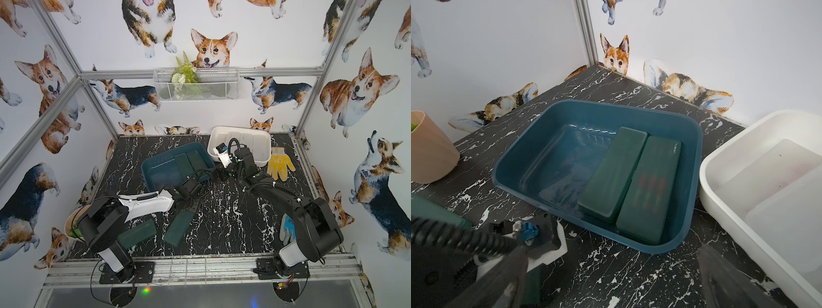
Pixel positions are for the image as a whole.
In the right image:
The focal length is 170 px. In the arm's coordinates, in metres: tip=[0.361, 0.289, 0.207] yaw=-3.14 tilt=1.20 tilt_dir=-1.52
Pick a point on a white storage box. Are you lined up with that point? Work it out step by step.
White storage box: at (757, 139)
Where the gripper would land if lowered vertically: (633, 296)
Error right in the image ~ 0.230 m
Error up in the image ~ 0.195 m
Image right, in the arm's axes = (cos(yaw), sin(yaw)) = (cos(-3.14), sin(-3.14)) = (-1.000, -0.002)
Image up, in the arm's axes = (-sin(yaw), cos(yaw)) = (0.002, -1.000)
Move = error right * image right + error up * image up = 0.230 * (-1.000, -0.002) + 0.195 * (0.002, -1.000) = (-0.230, -0.195) m
Goal = tip + move = (0.361, 0.289) + (-0.230, -0.195) = (0.131, 0.094) m
Distance to move = sqrt((-0.230)**2 + (-0.195)**2) = 0.302 m
Lined up (within 0.02 m)? 0.302 >= 0.02, so no
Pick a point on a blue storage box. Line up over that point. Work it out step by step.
Blue storage box: at (513, 164)
Where the gripper would land if lowered vertically: (633, 296)
Error right in the image ~ -0.232 m
Error up in the image ~ 0.200 m
Image right, in the arm's axes = (cos(yaw), sin(yaw)) = (cos(-3.14), sin(-3.14)) = (-1.000, -0.002)
Image up, in the arm's axes = (-sin(yaw), cos(yaw)) = (0.002, -1.000)
Move = error right * image right + error up * image up = -0.232 * (-1.000, -0.002) + 0.200 * (0.002, -1.000) = (0.232, -0.200) m
Goal = tip + move = (0.361, 0.289) + (0.232, -0.200) = (0.593, 0.089) m
Distance to move = sqrt(0.232**2 + (-0.200)**2) = 0.306 m
Lined up already (within 0.02 m)? 0.306 >= 0.02, so no
